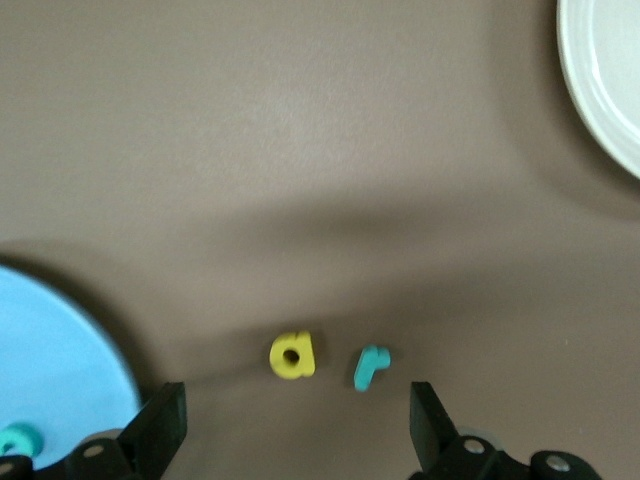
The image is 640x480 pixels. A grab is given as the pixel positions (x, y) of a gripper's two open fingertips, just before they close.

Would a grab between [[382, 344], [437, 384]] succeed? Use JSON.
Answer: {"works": false, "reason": "slips"}

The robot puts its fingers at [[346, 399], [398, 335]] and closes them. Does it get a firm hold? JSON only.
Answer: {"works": true}

